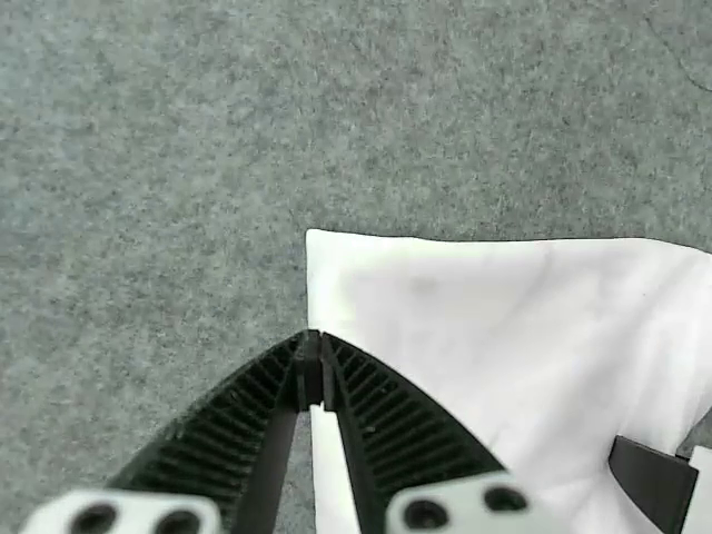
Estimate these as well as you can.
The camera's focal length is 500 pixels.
**Question:** Can you tell how far the white shirt at (478, 335) is from the camera in meters? Answer in a sentence.
**Answer:** Measured from the camera, the white shirt at (478, 335) is 0.217m away.

**Question:** Can you tell how far the spot at pixel (639, 109) is from the camera in meters? Answer in a sentence.
**Answer:** Measured from the camera, the spot at pixel (639, 109) is 0.228m away.

**Question:** Can you tell how far the spot at pixel (186, 326) is from the camera in meters? Answer in a sentence.
**Answer:** Measured from the camera, the spot at pixel (186, 326) is 0.199m away.

**Question:** Can you tell how far the spot at pixel (371, 453) is from the camera in meters? Answer in a sentence.
**Answer:** Measured from the camera, the spot at pixel (371, 453) is 0.087m away.

**Question:** Can you tell how far the spot at pixel (101, 283) is from the camera in meters? Answer in a sentence.
**Answer:** Measured from the camera, the spot at pixel (101, 283) is 0.195m away.

**Question:** Can you tell how far the spot at pixel (223, 462) is from the camera in meters? Answer in a sentence.
**Answer:** Measured from the camera, the spot at pixel (223, 462) is 0.085m away.

